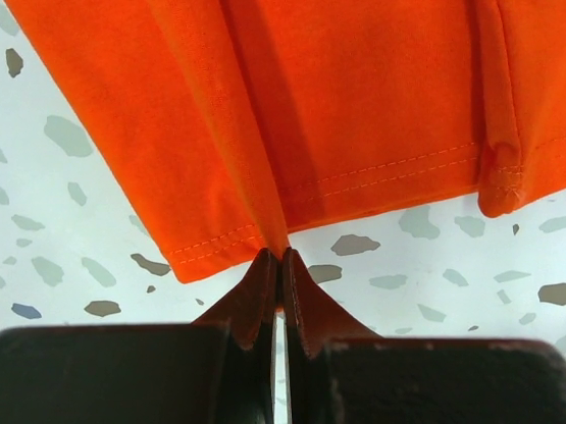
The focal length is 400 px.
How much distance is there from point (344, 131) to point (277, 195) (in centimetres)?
3.3

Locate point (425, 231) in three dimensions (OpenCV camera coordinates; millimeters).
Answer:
(61, 9, 172)

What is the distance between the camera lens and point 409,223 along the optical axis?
170 mm

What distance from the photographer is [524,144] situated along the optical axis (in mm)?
126

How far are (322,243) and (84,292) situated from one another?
128mm

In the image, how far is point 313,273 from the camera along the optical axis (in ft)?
0.625

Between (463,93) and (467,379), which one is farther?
(463,93)

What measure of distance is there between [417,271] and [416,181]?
53 mm

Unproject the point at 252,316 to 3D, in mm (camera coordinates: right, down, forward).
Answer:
(-6, 22, 85)

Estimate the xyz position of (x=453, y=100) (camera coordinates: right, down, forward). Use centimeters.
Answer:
(5.8, -3.8, 13.6)

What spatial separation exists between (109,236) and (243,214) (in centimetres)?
6.7

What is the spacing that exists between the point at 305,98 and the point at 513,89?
65mm

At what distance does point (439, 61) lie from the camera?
129 mm

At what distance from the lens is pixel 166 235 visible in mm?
171

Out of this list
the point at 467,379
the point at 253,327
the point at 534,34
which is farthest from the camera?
the point at 534,34

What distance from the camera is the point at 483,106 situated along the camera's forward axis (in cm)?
12.9

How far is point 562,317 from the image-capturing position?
197mm

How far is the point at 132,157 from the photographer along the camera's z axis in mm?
153

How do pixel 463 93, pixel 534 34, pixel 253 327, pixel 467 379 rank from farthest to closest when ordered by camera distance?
pixel 463 93 > pixel 534 34 > pixel 253 327 > pixel 467 379

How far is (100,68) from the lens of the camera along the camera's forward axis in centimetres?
13.6

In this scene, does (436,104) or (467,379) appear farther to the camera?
(436,104)

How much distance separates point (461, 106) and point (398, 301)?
10.1cm

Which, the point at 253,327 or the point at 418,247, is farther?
the point at 418,247
